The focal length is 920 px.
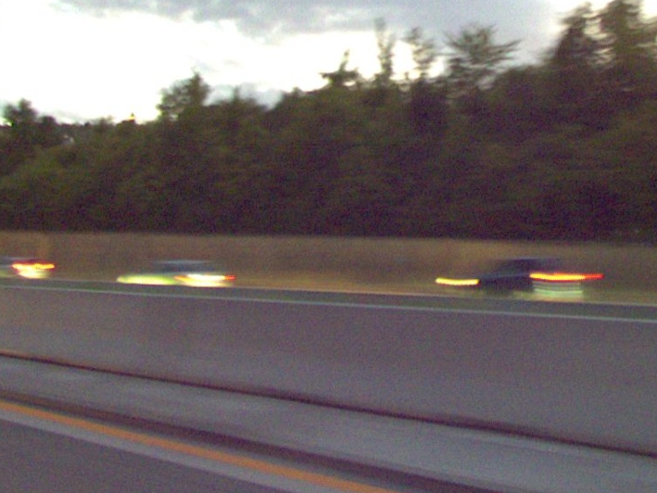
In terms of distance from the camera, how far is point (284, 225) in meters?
52.6

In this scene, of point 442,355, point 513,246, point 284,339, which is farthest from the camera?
point 513,246

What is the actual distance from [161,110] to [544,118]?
3268cm

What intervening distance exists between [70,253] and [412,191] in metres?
28.6

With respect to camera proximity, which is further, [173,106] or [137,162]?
[173,106]

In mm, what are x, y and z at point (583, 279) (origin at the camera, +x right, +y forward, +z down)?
(7872, 28250, 989)

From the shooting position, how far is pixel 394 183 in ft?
165

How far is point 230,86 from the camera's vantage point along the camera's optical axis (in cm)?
7031

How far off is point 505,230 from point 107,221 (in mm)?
32630

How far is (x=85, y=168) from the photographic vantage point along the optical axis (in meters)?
75.5

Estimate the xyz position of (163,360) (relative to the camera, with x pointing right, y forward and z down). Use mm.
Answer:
(-1620, 9259, 1097)

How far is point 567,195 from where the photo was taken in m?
39.8

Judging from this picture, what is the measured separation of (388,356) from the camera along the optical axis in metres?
7.35

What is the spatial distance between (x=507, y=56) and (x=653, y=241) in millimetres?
26617

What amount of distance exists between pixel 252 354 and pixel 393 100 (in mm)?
43290

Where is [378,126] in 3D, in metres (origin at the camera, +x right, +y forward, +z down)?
(2.83, 51.82, -6.57)

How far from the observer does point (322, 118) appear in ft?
201

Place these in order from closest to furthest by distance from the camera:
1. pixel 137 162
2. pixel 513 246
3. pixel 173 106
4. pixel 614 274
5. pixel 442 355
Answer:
pixel 442 355 < pixel 614 274 < pixel 513 246 < pixel 137 162 < pixel 173 106

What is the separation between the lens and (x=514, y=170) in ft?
148

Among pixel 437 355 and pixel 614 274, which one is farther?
pixel 614 274

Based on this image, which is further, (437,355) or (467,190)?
(467,190)

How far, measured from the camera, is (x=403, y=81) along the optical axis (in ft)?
188

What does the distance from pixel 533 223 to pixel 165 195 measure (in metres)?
30.5
